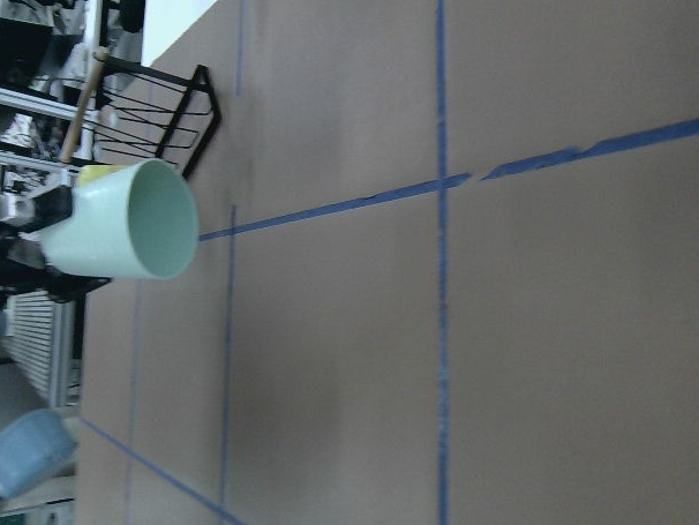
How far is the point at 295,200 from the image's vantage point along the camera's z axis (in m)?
0.663

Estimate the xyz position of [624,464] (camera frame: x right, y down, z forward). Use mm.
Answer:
(176, 129, 340)

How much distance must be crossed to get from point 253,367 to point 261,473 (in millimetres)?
133

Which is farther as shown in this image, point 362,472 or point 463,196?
point 362,472

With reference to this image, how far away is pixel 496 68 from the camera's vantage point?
0.443 meters

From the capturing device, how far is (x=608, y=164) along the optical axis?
1.193ft

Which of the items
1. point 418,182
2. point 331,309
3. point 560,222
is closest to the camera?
point 560,222

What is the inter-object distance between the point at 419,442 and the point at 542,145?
0.892ft

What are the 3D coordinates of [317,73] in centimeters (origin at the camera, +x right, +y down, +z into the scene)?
(-3.9, -23.0, 64.8)

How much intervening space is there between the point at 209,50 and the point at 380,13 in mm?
443

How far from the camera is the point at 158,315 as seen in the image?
99.4 centimetres

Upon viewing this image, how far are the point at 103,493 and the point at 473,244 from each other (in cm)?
110.0

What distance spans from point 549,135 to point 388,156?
0.582 feet

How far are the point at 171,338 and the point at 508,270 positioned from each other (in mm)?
690

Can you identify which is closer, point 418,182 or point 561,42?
point 561,42

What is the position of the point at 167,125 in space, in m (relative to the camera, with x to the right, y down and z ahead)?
(-0.337, -0.255, 0.989)

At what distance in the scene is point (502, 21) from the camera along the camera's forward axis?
17.40 inches

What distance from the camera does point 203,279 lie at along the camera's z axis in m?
0.853

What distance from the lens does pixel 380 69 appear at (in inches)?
21.99

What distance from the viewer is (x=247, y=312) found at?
0.736 metres

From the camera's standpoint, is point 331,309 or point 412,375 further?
point 331,309

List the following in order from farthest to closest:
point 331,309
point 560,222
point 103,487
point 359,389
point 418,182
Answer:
point 103,487 > point 331,309 > point 359,389 > point 418,182 > point 560,222

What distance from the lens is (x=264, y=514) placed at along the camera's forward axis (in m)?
0.661
